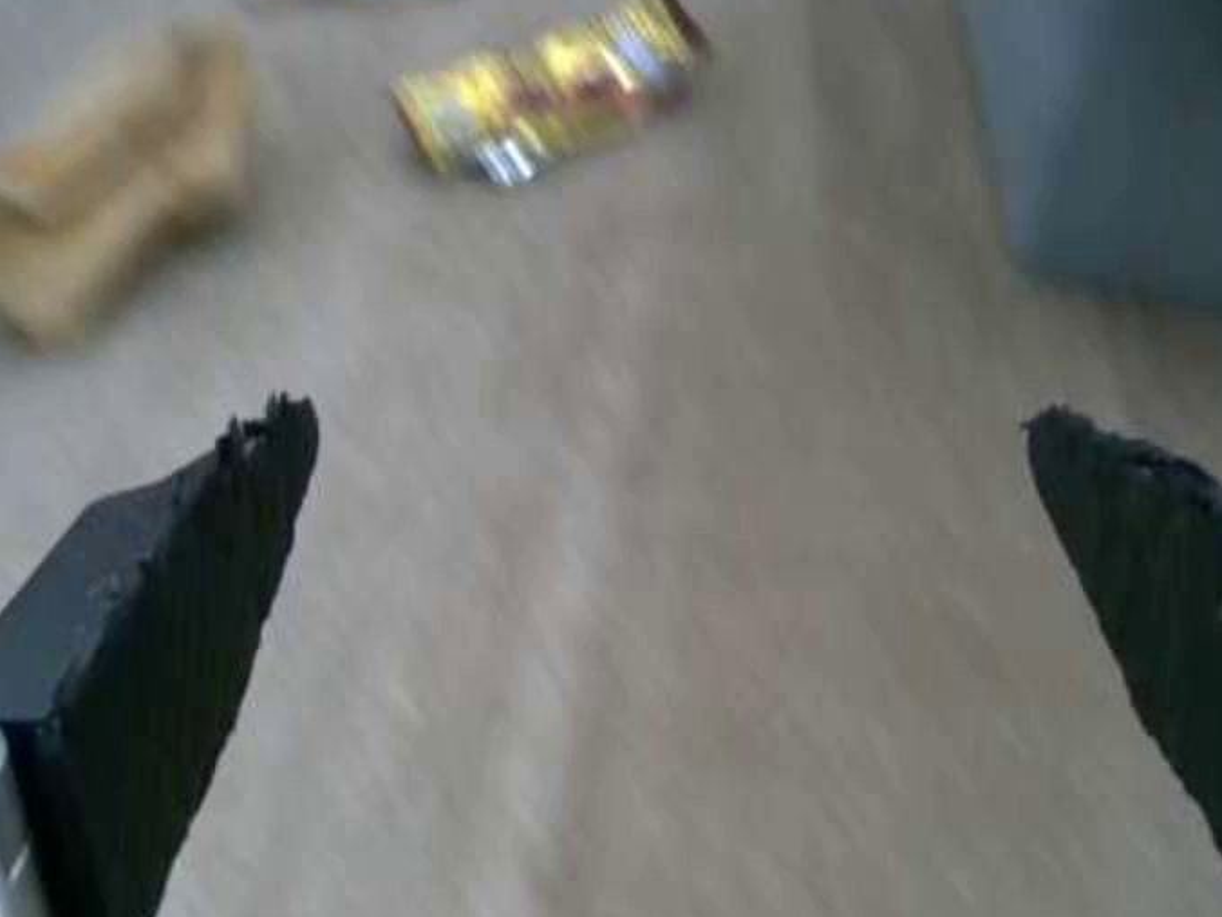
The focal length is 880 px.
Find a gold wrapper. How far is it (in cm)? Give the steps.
Position in the image: (499, 113)
Endpoints: (419, 149), (700, 32)
Size in pixels = sqrt((700 - 419)^2 + (149 - 32)^2) = 304 px
Physical size: about 19.8 cm
Distance = focal length * physical size / size in pixels = 880 * 19.8 / 304 = 57.3 cm
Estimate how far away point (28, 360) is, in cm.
45.9
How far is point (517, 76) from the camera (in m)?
0.582
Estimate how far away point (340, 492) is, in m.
0.414
